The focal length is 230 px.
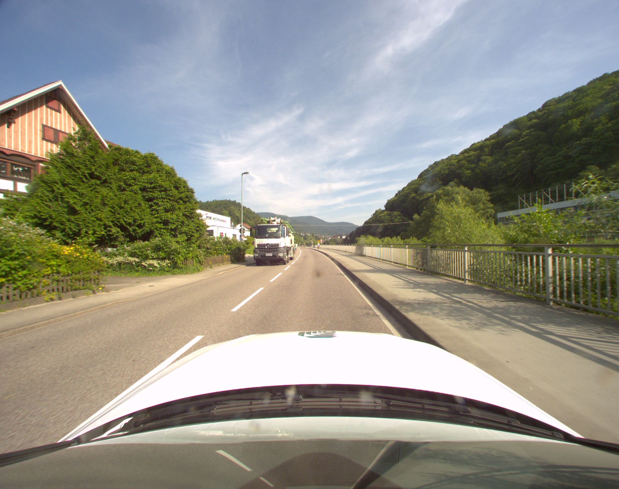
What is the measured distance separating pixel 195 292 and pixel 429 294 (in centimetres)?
723

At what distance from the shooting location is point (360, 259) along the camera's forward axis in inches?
738

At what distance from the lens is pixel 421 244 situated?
33.2 ft

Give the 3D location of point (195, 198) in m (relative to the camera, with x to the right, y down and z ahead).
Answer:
(-10.14, -3.75, 19.85)

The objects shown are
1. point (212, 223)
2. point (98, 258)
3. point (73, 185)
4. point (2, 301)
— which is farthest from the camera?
point (212, 223)

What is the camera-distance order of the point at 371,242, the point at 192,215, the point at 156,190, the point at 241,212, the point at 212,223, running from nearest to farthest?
the point at 156,190, the point at 192,215, the point at 241,212, the point at 371,242, the point at 212,223

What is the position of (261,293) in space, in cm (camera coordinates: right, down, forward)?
(-168, 159, 739)

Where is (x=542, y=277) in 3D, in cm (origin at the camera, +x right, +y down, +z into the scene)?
(520, 76, 526)

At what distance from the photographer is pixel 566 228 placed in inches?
154

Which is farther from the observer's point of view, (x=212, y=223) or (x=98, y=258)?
(x=212, y=223)

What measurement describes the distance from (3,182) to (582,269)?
23801 millimetres

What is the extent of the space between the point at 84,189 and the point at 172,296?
35.2 ft

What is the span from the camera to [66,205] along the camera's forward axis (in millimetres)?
12311

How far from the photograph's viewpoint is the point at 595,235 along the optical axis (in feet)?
12.7

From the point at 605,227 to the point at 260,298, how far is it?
6.97 meters

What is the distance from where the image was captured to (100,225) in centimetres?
1252

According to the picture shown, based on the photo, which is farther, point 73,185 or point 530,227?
point 73,185

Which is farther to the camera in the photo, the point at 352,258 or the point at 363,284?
the point at 352,258

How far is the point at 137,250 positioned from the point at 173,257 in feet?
6.49

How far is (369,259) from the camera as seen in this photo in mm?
17738

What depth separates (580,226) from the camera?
11.8ft

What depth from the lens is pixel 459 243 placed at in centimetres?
906

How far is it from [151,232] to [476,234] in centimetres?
1801
